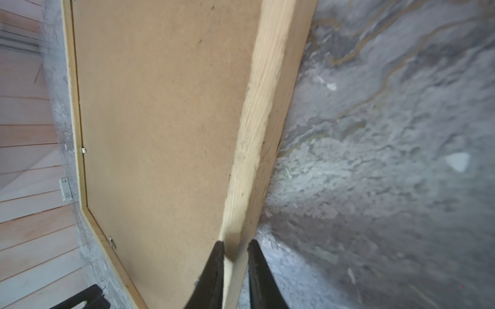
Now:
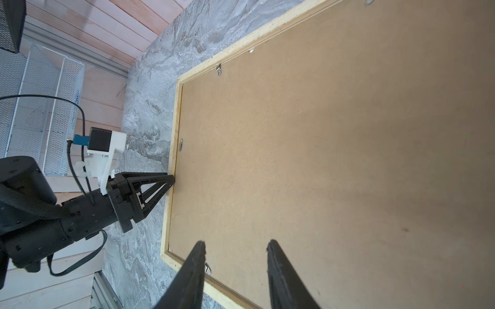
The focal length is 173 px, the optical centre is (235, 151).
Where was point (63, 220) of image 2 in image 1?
moved
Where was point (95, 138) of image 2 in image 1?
moved
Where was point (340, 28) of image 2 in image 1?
out of view
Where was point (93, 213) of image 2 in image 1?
moved
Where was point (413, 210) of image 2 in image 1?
out of view
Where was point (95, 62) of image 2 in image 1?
out of view
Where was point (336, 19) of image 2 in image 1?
out of view
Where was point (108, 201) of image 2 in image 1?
out of view
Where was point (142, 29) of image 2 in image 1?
out of view
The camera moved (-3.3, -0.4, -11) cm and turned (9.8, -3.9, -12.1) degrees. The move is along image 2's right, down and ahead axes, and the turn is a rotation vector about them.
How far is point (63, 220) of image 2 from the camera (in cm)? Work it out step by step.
In image 1: it moved, so can't triangulate
Estimated depth ≈ 22.7 cm
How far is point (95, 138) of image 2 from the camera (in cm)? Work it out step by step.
In image 1: it moved, so can't triangulate
Estimated depth ≈ 24.7 cm
